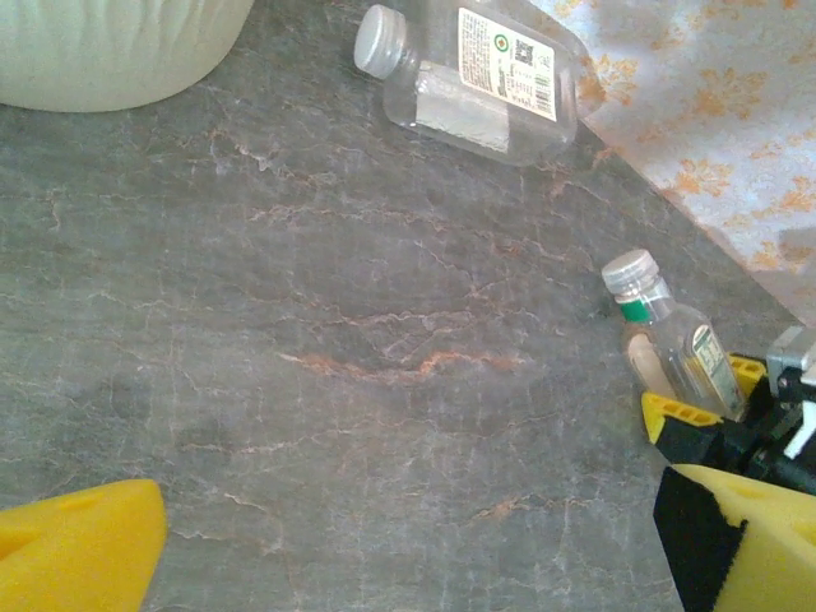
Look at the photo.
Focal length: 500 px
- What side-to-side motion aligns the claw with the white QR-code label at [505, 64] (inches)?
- 2.6 in to the right
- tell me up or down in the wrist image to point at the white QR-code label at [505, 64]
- up
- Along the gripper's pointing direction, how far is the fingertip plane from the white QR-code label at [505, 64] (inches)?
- around 12.4 in
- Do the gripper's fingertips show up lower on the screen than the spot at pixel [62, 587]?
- no
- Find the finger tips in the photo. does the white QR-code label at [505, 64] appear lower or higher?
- higher
